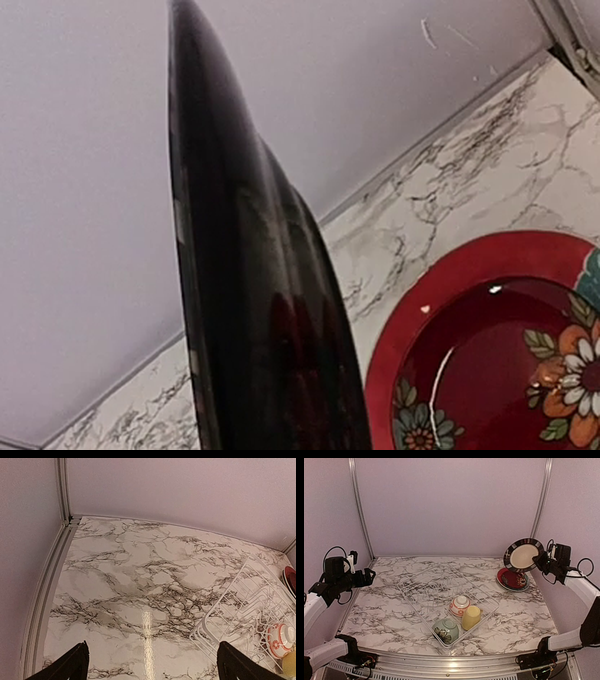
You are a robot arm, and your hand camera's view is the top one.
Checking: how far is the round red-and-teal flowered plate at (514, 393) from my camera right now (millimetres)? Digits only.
279
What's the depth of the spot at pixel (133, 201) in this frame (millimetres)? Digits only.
500
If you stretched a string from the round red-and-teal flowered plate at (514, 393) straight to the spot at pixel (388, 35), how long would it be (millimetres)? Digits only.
308
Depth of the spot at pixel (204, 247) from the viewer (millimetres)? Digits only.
64
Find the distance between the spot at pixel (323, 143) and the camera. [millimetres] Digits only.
484
